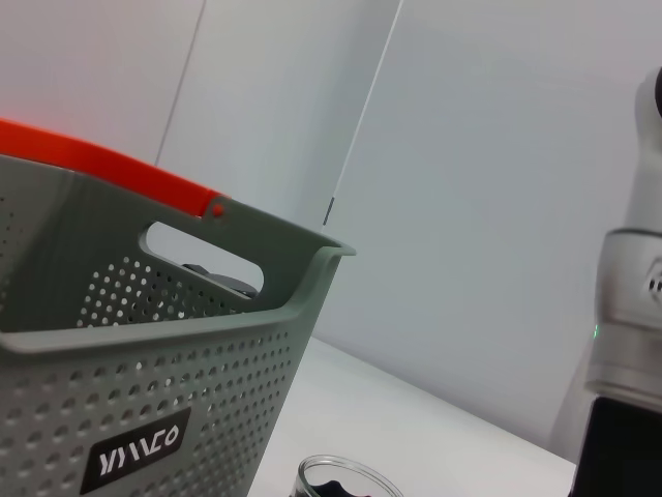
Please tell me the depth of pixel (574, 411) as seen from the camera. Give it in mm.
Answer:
785 mm.
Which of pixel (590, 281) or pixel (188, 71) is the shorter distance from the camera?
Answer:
Pixel (188, 71).
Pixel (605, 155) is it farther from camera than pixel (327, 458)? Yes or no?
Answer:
Yes.
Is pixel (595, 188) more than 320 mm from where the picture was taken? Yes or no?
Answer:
Yes.
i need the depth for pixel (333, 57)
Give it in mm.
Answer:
776 mm.
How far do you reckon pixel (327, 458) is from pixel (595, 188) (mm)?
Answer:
474 mm.
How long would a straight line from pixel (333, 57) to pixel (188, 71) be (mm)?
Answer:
262 mm.
